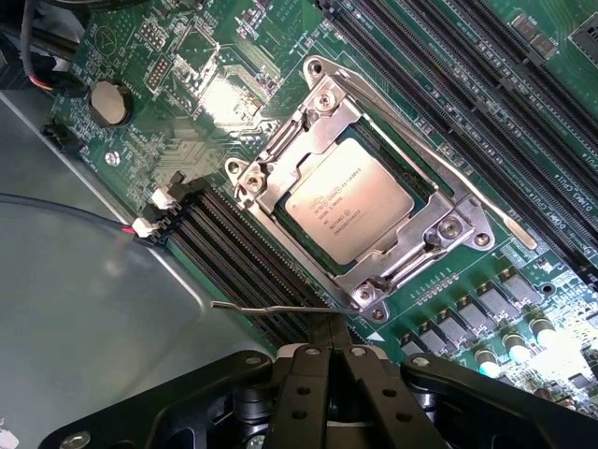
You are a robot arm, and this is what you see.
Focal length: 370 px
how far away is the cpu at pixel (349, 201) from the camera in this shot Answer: approximately 150 millimetres
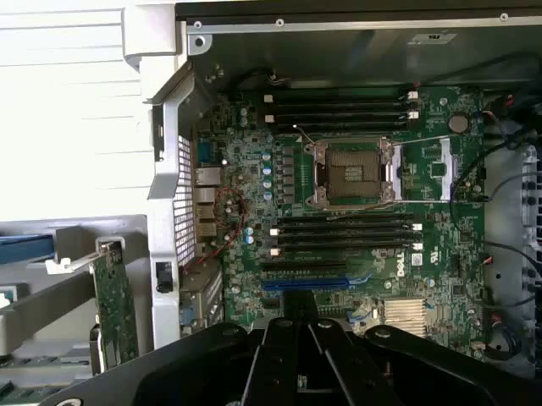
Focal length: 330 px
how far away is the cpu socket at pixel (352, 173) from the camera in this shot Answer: approximately 354 millimetres
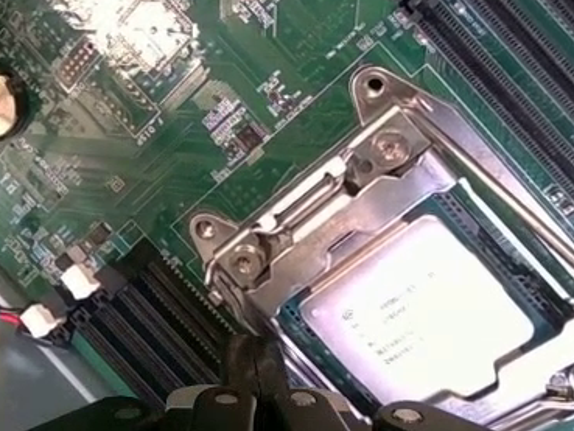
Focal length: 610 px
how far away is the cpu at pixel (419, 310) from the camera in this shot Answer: approximately 151 millimetres
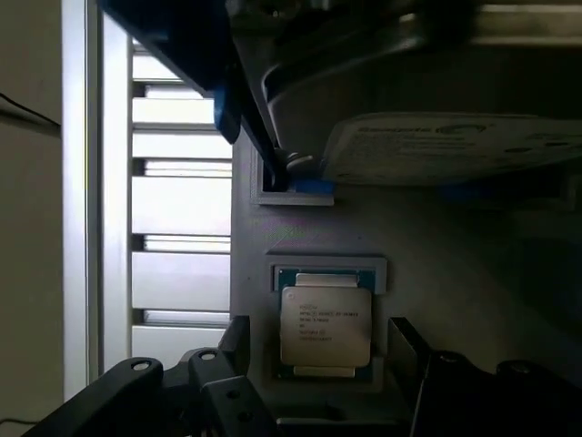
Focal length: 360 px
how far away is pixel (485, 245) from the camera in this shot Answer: approximately 174 millimetres
